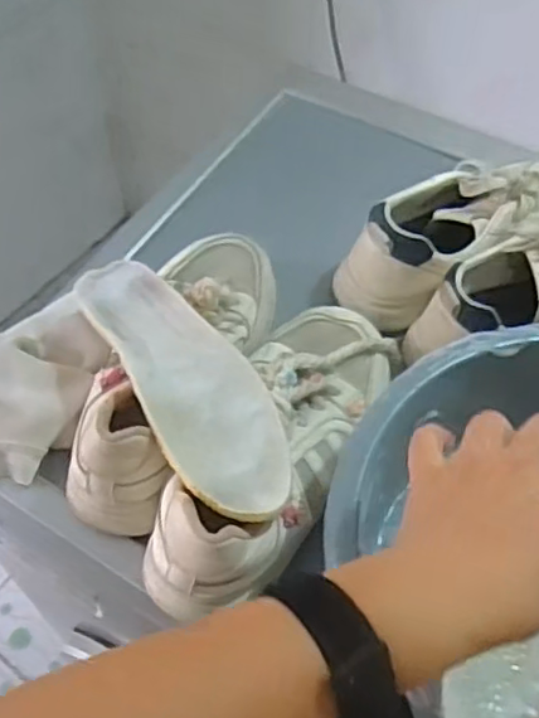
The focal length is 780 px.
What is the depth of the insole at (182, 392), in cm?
52.1
